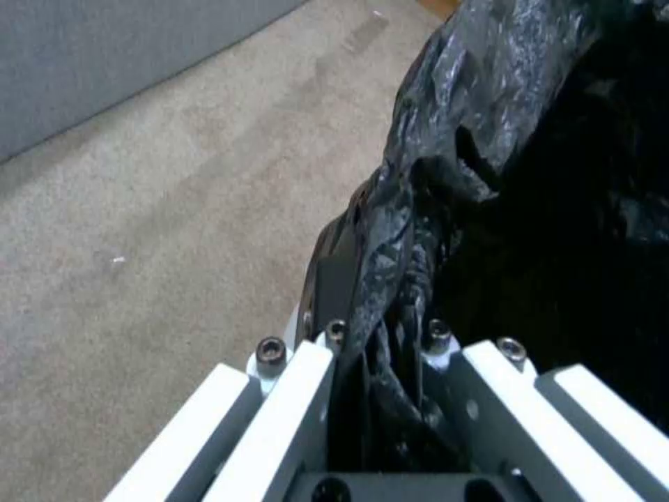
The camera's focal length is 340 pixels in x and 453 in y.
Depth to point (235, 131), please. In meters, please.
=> 0.54 m
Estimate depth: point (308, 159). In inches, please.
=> 22 in
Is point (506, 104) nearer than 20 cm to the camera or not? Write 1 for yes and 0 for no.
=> 1
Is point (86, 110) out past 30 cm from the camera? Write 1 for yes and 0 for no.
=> 1
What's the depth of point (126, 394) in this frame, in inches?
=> 13 in
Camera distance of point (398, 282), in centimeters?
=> 10 cm
